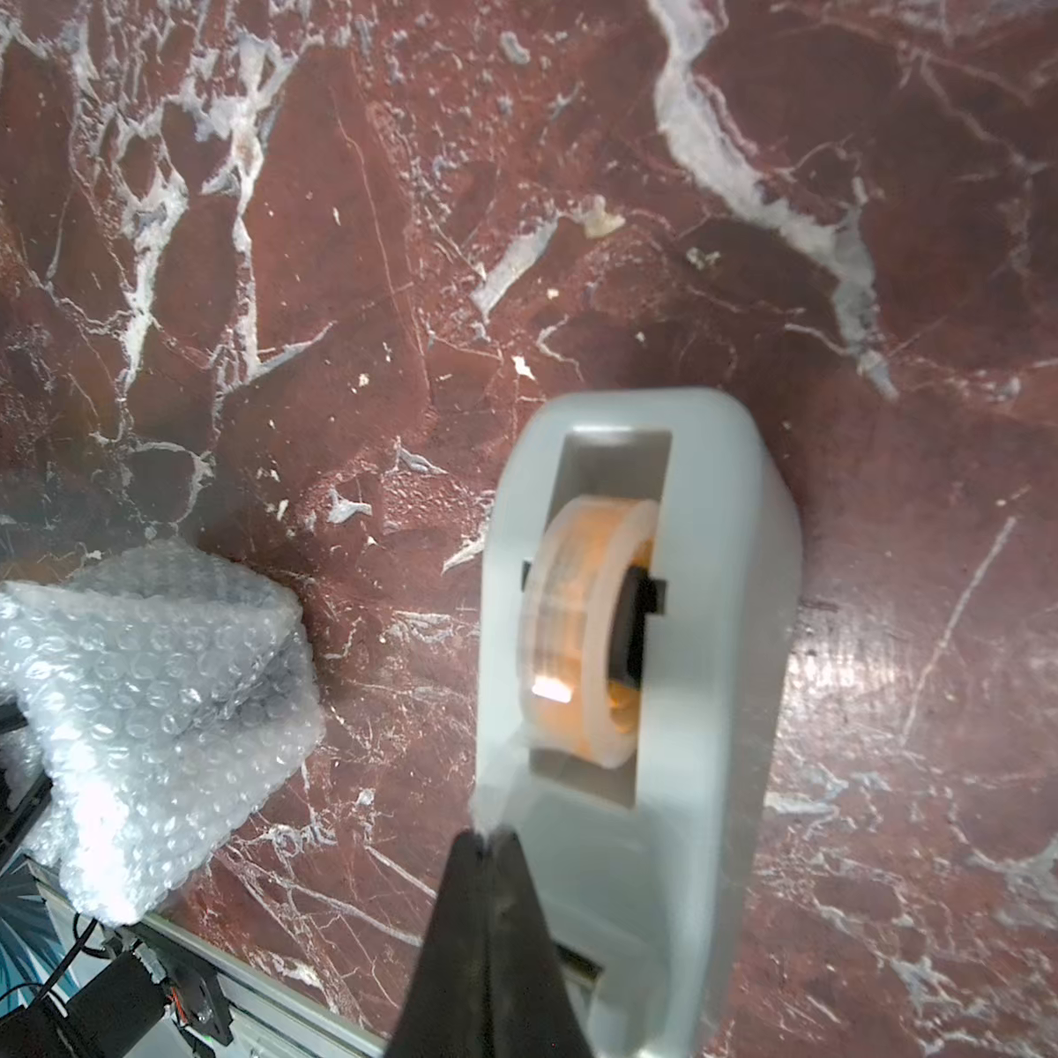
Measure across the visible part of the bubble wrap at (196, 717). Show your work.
Real size ≈ 13.6 cm
Edge pixels: (10, 768), (315, 686)
Size in pixels = sqrt((315 - 10)^2 + (768 - 686)^2) = 316 px
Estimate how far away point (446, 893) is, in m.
0.079
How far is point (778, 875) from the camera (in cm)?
18.6
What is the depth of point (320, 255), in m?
0.210
